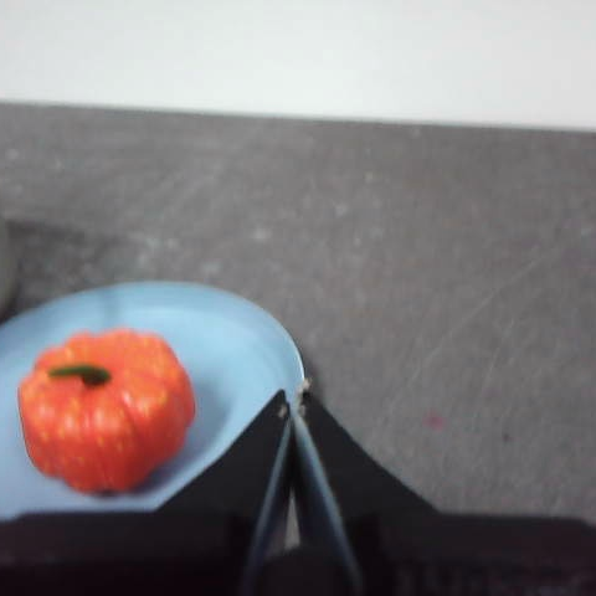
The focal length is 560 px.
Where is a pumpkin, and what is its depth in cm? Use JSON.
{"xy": [104, 400], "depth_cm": 24.8}
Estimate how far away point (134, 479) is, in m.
0.255
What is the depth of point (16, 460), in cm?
28.7
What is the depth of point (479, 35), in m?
0.665
